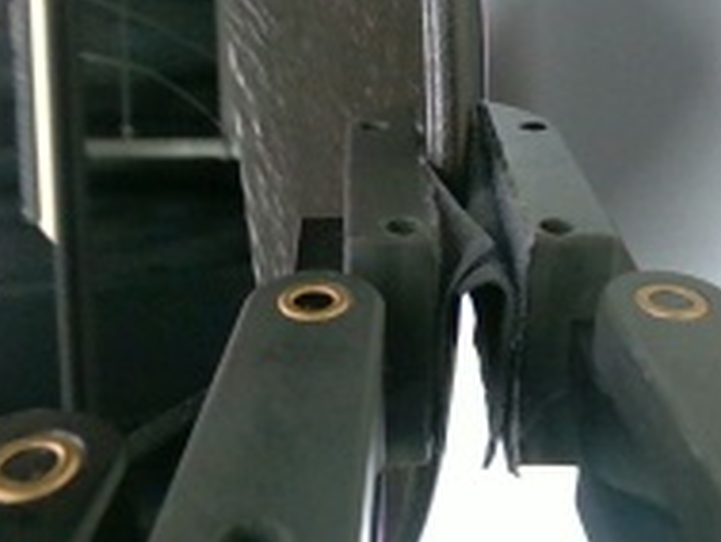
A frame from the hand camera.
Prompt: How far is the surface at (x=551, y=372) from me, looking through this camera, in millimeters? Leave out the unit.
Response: 93

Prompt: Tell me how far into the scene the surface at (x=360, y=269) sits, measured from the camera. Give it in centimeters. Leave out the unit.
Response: 9.0

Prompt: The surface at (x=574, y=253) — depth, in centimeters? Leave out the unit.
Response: 8.9

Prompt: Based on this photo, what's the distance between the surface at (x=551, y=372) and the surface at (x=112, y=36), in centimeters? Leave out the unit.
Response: 159.0

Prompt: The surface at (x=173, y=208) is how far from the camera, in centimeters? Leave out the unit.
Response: 159.5

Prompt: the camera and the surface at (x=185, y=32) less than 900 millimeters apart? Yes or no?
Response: no

